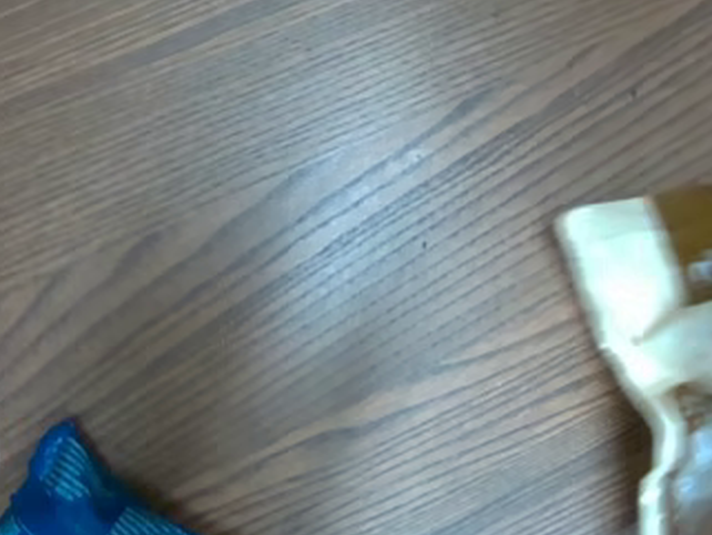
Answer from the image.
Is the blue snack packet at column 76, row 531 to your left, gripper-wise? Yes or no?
yes
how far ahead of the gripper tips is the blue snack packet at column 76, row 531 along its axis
~0.136 m
